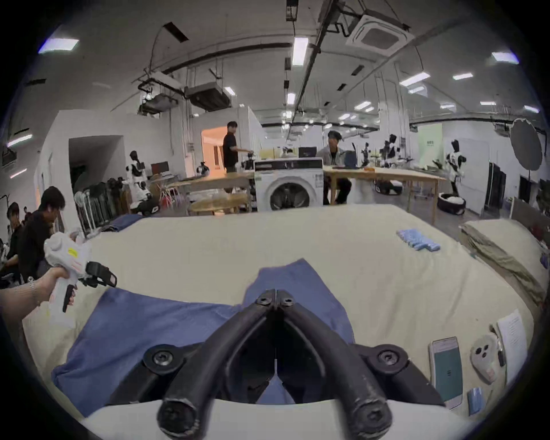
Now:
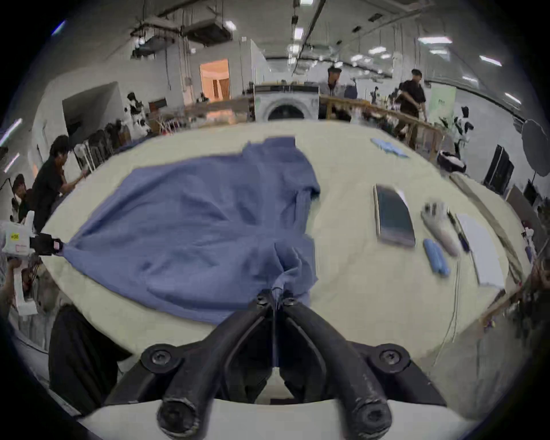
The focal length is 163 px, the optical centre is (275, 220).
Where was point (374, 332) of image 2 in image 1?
out of view
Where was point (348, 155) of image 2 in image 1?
[388, 283]
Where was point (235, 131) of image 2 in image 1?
[236, 232]
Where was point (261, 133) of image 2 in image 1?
[269, 244]
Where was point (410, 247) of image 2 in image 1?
out of view
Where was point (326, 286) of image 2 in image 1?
out of view
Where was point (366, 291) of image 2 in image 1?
out of view
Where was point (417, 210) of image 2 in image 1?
out of view
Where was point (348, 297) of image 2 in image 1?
out of view
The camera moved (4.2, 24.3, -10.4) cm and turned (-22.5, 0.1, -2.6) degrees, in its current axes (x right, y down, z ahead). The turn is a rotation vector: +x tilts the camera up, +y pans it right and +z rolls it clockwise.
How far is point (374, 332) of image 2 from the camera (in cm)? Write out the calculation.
In image 1: out of view, so can't triangulate
Estimated depth ≈ 13.5 cm
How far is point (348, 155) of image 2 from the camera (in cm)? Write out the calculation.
In image 1: (388, 283)
Lens distortion: too large to triangulate
Estimated depth ≈ 46.4 cm
